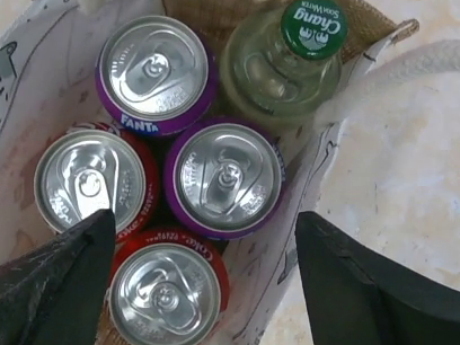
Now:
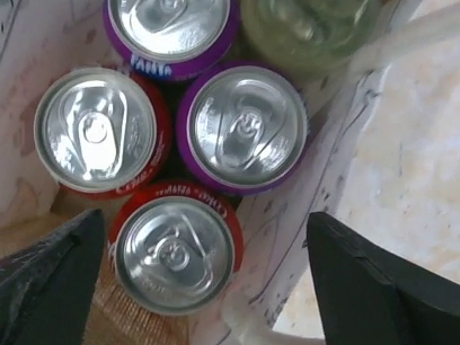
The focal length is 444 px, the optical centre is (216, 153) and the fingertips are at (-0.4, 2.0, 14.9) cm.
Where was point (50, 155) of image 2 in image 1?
[48, 208]
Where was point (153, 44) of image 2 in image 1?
[141, 105]
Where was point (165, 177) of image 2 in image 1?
[154, 225]
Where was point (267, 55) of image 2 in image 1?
[244, 111]
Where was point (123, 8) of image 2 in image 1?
[113, 73]
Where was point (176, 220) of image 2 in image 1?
[166, 265]
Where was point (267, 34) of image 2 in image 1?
[242, 93]
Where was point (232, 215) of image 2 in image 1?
[218, 259]
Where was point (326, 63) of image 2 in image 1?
[297, 116]
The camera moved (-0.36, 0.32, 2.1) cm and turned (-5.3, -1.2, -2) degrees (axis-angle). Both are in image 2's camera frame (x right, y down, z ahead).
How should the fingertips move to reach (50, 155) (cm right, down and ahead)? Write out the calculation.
Match in image 1: (48, 208)
Lens distortion: small
Without the rotation = (48, 208) rotated by (5.3, 1.2, 2) degrees = (59, 161)
Parallax in x = 59 − 50 = 9 px, too small to triangulate
Depth by eye ≈ 19.3 cm
Right of the camera = (x − centre x) × depth / focal length = (50 − 216) × 19.3 / 444 = -7.2 cm
Down from the camera = (y − centre y) × depth / focal length = (155 − 153) × 19.3 / 444 = 0.1 cm
From the fingertips = (right, down, depth) − fingertips = (-7.2, 0.1, 19.3) − (-0.4, 2.0, 14.9) = (-6.8, -1.9, 4.4) cm
Between the fingers? no
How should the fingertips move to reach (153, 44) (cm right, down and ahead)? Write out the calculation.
Match in image 1: (141, 105)
Lens distortion: small
Without the rotation = (141, 105) rotated by (5.3, 1.2, 2) degrees = (152, 61)
Parallax in y = 61 − 44 = 17 px
Pixels from centre = 61 − 153 = -92 px
Depth = (focal length × move down − pixels from centre × move ahead) / parallax = (444 × 0.32 − (-92) × 2.1) / 17 = (142.08 − (-193.2)) / 17 = 335.28 / 17 = 19.7 cm
Right of the camera = (x − centre x) × depth / focal length = (153 − 216) × 19.7 / 444 = -2.8 cm
Down from the camera = (y − centre y) × depth / focal length = (44 − 153) × 19.7 / 444 = -4.8 cm
From the fingertips = (right, down, depth) − fingertips = (-2.8, -4.8, 19.7) − (-0.4, 2.0, 14.9) = (-2.4, -6.8, 4.8) cm
Between the fingers? no
